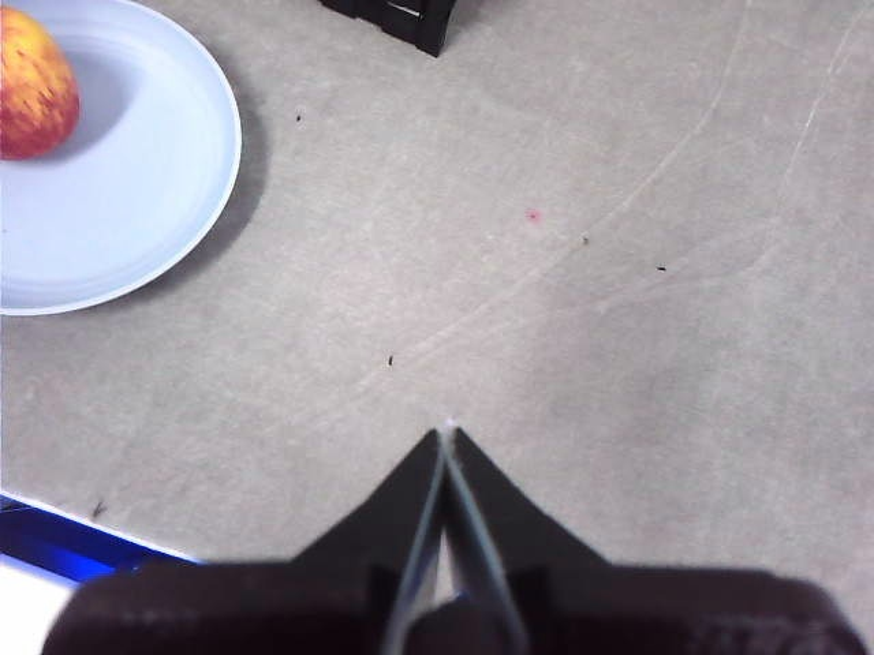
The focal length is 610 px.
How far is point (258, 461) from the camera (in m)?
0.326
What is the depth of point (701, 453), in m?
0.368
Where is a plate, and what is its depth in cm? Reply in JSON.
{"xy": [122, 205], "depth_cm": 35.1}
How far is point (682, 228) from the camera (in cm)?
41.1
